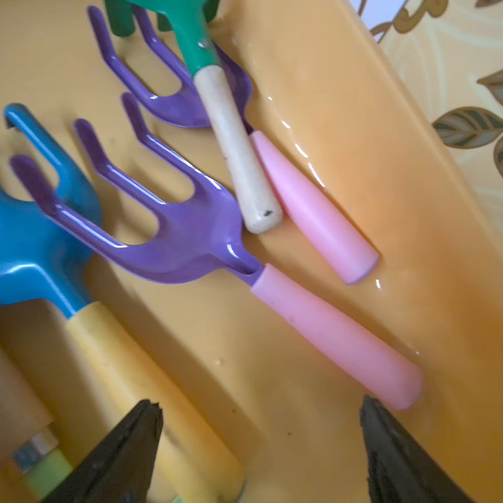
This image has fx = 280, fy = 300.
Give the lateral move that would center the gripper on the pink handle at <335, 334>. It comes to 0.043 m to the right.
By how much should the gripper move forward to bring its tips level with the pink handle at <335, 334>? Still 0.054 m.
